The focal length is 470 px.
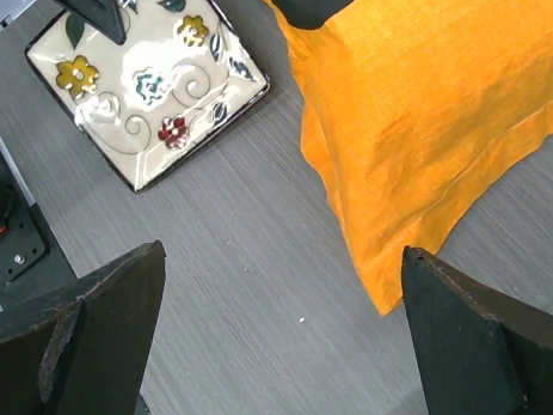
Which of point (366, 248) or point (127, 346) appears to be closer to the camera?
point (127, 346)

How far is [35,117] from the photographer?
62.1 centimetres

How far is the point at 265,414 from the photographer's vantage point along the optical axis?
467 mm

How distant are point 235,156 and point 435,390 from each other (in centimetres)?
43.8

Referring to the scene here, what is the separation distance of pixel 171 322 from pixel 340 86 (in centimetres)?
30.7

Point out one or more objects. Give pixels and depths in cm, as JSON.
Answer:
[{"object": "whole plate", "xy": [149, 56], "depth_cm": 52.2}]

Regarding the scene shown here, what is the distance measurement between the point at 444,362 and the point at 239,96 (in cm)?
45.2

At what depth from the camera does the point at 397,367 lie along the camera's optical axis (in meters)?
0.443

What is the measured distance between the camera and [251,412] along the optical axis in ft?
1.545

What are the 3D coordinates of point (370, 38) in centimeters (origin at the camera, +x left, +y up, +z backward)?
(-7.5, 13.3, -36.5)

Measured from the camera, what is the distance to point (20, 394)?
7.4cm

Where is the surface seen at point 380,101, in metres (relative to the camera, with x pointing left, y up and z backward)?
(-0.082, 0.084, -0.367)

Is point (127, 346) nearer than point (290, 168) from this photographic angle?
Yes

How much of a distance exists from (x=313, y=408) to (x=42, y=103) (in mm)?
509

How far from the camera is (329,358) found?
462 mm

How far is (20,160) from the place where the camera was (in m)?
0.613

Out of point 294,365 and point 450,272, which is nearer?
point 450,272

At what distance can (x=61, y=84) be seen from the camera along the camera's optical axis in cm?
53.7
